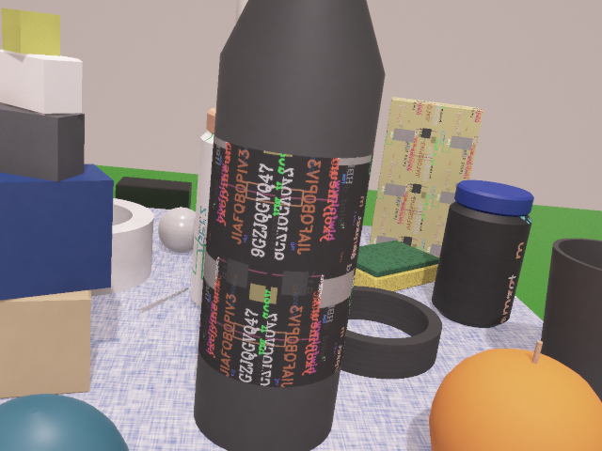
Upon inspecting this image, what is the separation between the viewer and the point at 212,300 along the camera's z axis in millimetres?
282

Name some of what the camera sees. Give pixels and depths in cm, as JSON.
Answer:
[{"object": "jar", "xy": [483, 253], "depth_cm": 44.5}, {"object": "ball", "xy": [178, 229], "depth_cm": 52.7}, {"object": "cube", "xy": [30, 32], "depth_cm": 27.9}, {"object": "block", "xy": [40, 83], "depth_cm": 27.8}]

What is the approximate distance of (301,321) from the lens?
0.889 ft

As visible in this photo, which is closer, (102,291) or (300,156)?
(300,156)

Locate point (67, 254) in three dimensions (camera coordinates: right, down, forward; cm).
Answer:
(-12.0, 1.5, 30.4)

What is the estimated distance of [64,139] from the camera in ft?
0.949

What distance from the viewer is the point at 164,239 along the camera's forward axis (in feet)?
1.750

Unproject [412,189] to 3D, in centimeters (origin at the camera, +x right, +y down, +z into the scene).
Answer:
(11.3, -3.7, 60.3)

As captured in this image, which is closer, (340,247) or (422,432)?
(340,247)

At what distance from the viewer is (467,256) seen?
45.1cm

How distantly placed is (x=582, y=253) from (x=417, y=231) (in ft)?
0.825

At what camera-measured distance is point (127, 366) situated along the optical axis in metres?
0.354

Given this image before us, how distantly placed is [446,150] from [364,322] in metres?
0.223

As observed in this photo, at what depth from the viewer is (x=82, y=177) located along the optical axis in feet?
0.999

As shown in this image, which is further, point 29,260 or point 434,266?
point 434,266

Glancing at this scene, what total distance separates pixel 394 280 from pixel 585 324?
0.667 ft

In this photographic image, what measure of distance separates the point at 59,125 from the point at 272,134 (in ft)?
0.362

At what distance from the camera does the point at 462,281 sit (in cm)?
45.6
